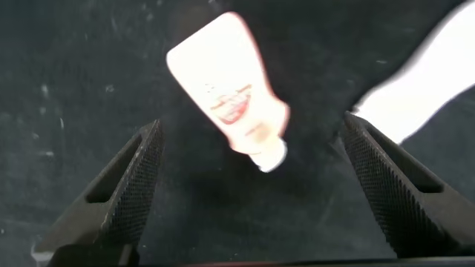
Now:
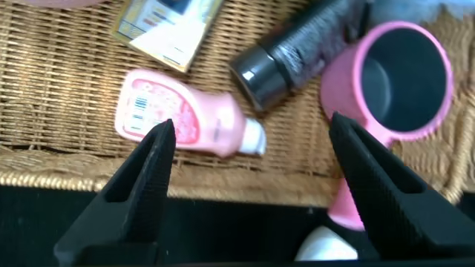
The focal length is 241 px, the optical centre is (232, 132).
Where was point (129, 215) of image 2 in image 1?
on the gripper
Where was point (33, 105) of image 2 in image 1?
out of view
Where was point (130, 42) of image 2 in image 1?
out of view
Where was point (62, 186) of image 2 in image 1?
out of view
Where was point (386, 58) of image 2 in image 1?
out of view
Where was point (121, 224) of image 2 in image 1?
on the gripper
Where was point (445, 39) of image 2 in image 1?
out of view
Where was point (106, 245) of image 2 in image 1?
on the gripper
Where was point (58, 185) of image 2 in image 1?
out of view
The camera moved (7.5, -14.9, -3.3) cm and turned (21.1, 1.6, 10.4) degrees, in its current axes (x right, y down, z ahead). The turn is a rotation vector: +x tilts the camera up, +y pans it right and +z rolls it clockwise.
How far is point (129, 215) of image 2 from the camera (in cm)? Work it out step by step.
Match in image 1: it moves with the camera, so can't triangulate
Depth ≈ 6.9 cm
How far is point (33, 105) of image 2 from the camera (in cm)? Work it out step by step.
Match in image 1: out of view, so can't triangulate
Depth ≈ 18.0 cm
